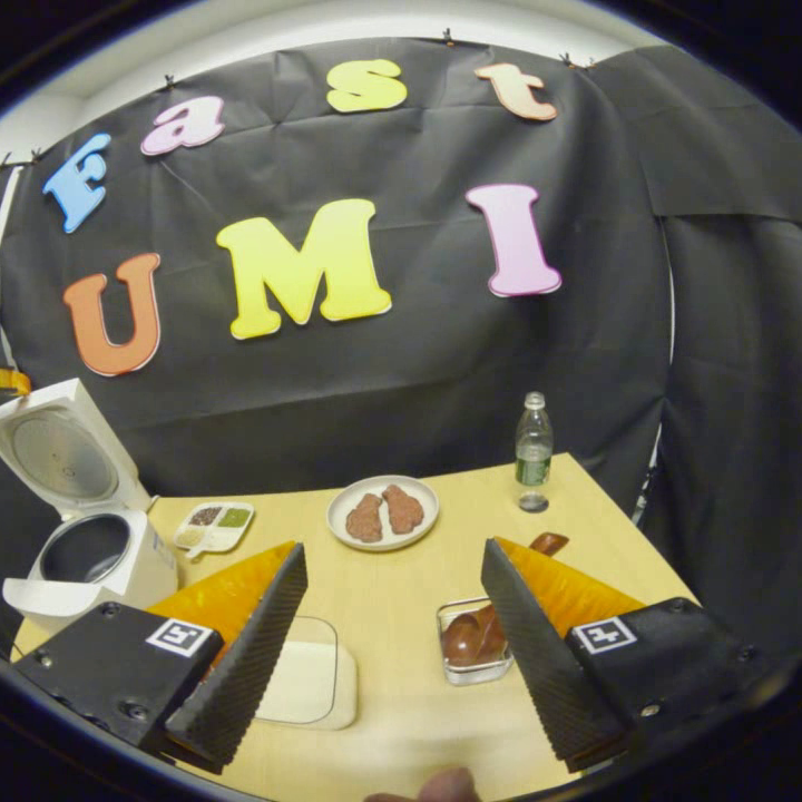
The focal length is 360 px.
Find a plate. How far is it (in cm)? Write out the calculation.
Position in the image: (370, 486)
Endpoints: (327, 522), (438, 504)
Apparent size = sqrt((438 - 327)^2 + (522 - 504)^2) = 112 px
Actual size ≈ 21.0 cm
Depth = focal length * actual size / apparent size = 360 * 21.0 / 112 = 67.5 cm
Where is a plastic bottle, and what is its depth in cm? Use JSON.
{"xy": [534, 430], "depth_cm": 54.5}
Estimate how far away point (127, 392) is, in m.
0.73
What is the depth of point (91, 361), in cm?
68.2
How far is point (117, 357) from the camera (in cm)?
69.4
